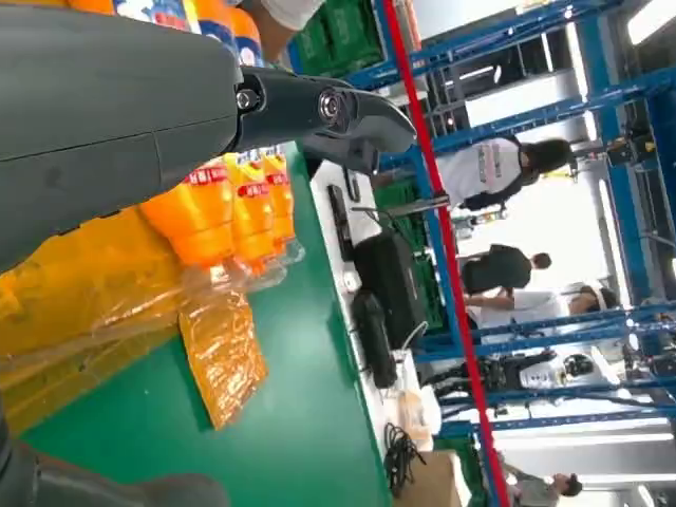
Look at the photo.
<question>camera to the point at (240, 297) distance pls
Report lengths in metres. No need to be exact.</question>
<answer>0.49 metres</answer>
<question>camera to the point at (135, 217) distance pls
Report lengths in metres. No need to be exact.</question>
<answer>0.35 metres</answer>
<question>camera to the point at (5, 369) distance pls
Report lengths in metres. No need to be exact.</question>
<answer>0.24 metres</answer>
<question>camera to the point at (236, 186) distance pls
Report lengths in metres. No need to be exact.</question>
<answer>0.40 metres</answer>
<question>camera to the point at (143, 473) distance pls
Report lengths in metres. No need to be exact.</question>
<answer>0.32 metres</answer>
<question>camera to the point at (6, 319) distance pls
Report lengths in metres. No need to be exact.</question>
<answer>0.24 metres</answer>
